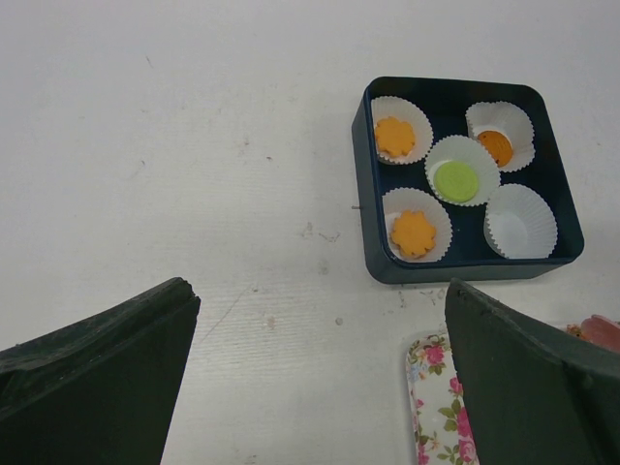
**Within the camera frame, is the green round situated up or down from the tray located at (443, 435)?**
Up

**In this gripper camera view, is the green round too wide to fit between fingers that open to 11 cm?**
No

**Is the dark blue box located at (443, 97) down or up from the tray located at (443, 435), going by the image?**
Up

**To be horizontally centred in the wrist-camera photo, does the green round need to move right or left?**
Left

